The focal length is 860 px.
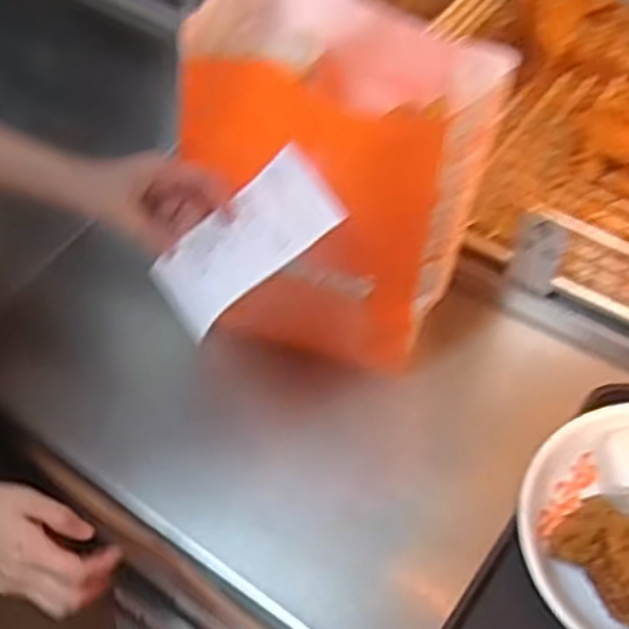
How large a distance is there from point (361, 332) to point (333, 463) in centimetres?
12.5

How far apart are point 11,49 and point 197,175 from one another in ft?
2.432

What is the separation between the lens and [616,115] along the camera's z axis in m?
0.847

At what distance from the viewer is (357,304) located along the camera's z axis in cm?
67.9

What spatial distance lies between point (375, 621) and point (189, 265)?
30.2cm

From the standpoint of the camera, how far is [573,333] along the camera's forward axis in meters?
0.784

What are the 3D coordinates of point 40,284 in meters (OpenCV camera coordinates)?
(-0.274, -0.030, 0.841)

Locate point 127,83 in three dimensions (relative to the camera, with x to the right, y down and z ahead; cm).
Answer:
(-24.8, -30.3, 112.8)

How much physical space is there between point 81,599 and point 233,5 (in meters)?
0.461

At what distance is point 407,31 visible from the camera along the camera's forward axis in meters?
0.620

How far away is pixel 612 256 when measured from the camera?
28.93 inches

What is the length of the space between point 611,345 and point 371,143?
12.55 inches

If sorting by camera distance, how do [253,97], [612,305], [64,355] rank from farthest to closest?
[64,355] → [612,305] → [253,97]

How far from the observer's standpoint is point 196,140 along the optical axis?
2.051 ft

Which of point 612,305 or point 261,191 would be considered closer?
point 261,191

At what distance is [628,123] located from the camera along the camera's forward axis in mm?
841

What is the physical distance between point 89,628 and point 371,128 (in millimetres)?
704

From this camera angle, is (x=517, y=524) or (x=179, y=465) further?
(x=179, y=465)

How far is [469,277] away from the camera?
79.0 cm

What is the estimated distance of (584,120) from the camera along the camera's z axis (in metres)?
0.852

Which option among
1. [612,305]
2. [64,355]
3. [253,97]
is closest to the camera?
[253,97]

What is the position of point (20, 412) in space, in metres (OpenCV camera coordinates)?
(-0.289, 0.096, 0.820)

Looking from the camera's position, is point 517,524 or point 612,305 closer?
point 517,524
